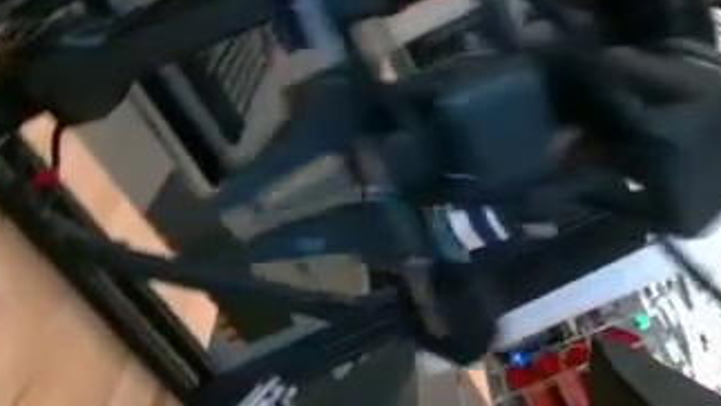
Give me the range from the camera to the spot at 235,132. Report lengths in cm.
106.7 cm
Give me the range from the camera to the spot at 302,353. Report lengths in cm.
76.5 cm
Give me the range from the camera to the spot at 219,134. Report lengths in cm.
104.1 cm
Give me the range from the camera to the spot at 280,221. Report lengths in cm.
31.3 cm
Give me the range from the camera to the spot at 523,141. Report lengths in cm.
25.2 cm
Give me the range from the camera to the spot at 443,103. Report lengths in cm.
26.6 cm
